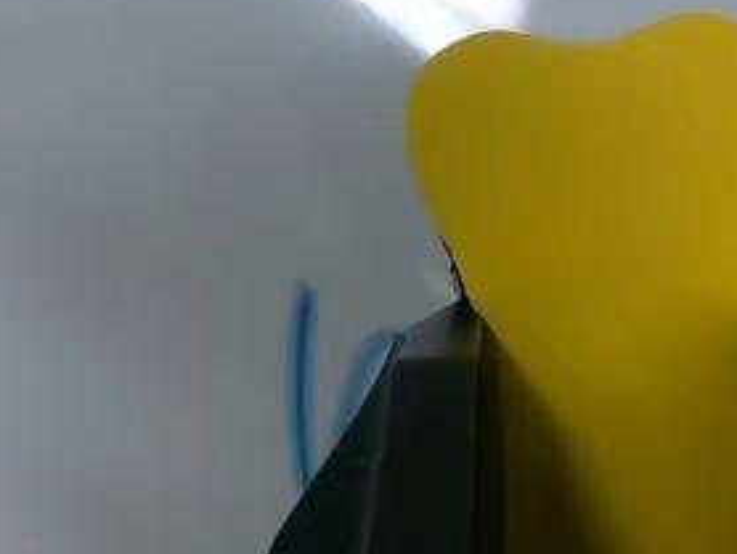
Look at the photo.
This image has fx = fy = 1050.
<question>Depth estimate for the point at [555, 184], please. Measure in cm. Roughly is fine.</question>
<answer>9 centimetres</answer>
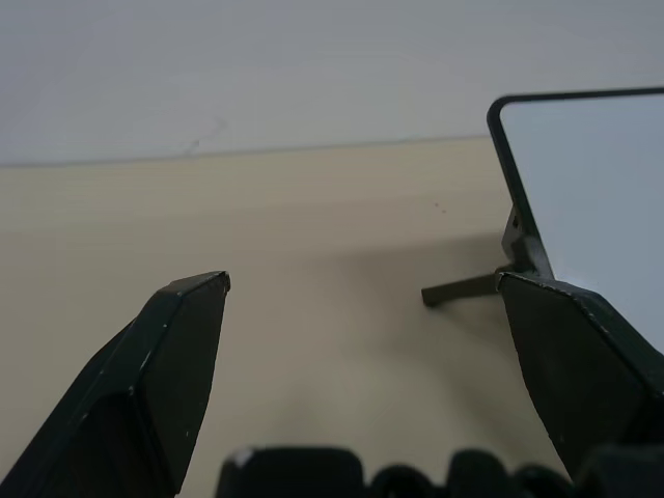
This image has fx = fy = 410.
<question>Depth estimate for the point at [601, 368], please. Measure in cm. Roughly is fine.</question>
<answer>7 centimetres</answer>
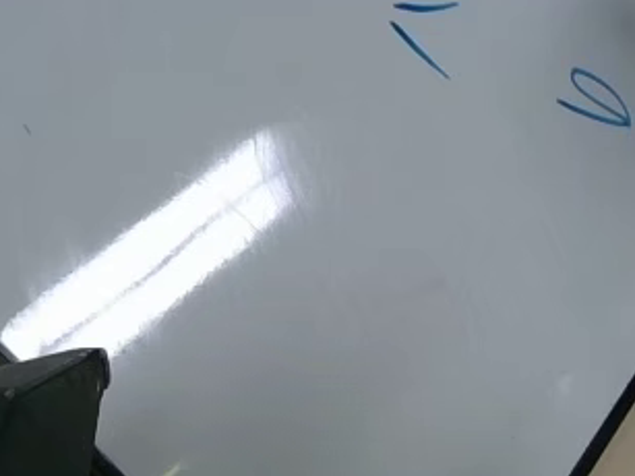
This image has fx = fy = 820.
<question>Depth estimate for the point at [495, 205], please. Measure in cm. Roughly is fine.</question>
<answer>22 centimetres</answer>
